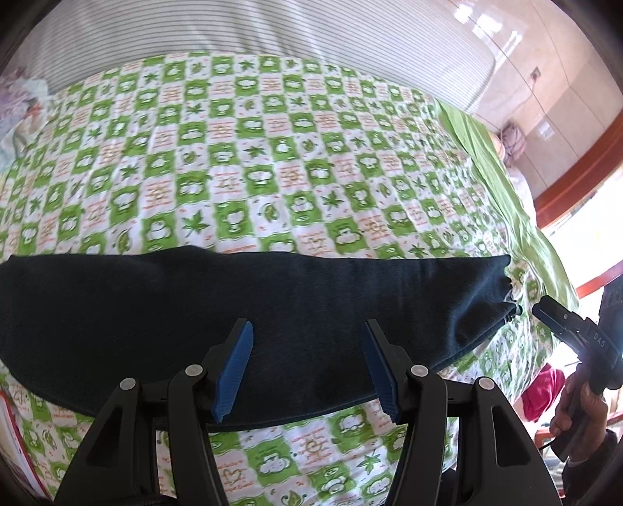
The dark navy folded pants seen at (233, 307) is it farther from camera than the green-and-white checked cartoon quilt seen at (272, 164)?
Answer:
No
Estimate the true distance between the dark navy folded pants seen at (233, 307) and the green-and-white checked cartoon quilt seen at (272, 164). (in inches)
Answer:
About 7.4 in
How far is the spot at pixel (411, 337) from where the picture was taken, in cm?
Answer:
About 22.5 cm
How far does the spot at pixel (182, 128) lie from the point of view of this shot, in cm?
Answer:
About 25.8 cm
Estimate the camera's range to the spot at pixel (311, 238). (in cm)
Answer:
About 26.2 cm
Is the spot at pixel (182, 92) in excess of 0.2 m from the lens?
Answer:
Yes
